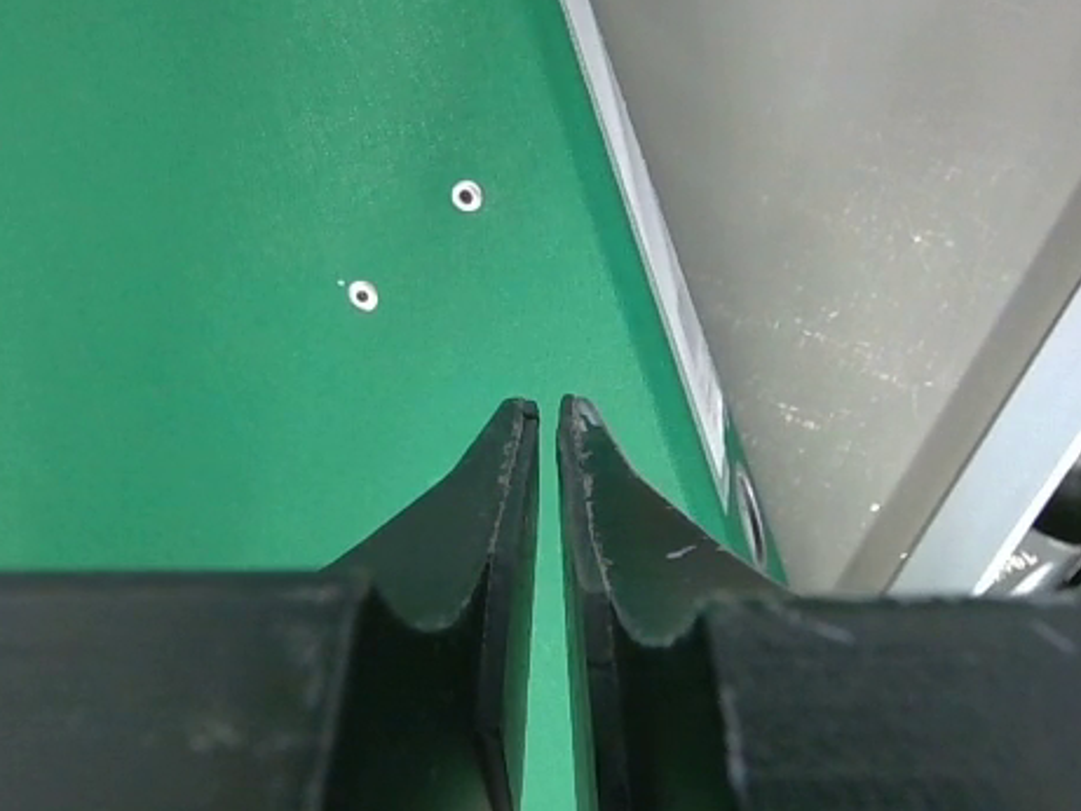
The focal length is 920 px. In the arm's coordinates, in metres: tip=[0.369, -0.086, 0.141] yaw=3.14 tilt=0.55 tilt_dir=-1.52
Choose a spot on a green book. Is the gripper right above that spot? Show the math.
Green book: pixel (202, 169)
Spot straight below the gripper: (556, 322)
Error right in the picture: about -0.077 m
Error up in the picture: about 0.031 m
Picture right, in the arm's axes = (cos(yaw), sin(yaw)) = (cos(3.14), sin(3.14)) = (-1.000, 0.002)
Picture up, in the arm's axes = (-sin(yaw), cos(yaw)) = (-0.002, -1.000)
Move = error right * picture right + error up * picture up = -0.077 * (-1.000, 0.002) + 0.031 * (-0.002, -1.000) = (0.077, -0.031) m
Target = tip + move = (0.369, -0.086) + (0.077, -0.031) = (0.446, -0.117) m
Length of the move = sqrt(0.077^2 + (-0.031)^2) = 0.083 m
Lined up (within 0.02 m)? 0.083 >= 0.02, so no
